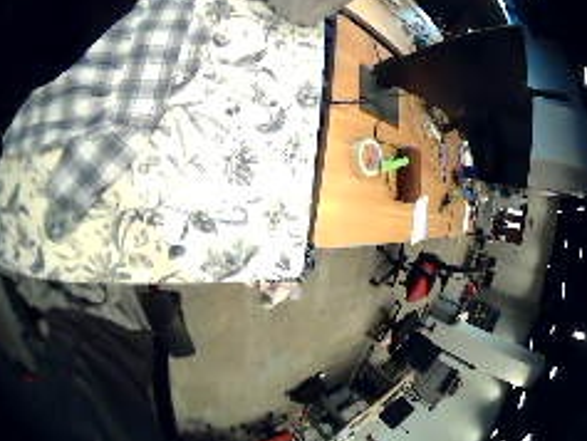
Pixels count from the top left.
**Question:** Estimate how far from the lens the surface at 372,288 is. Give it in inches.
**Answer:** 82.8 inches.

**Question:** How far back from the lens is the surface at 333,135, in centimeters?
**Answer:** 45.1 centimeters.

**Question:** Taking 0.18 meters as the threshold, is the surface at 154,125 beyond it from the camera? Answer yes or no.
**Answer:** Yes.

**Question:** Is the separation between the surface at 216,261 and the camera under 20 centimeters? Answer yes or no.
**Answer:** No.

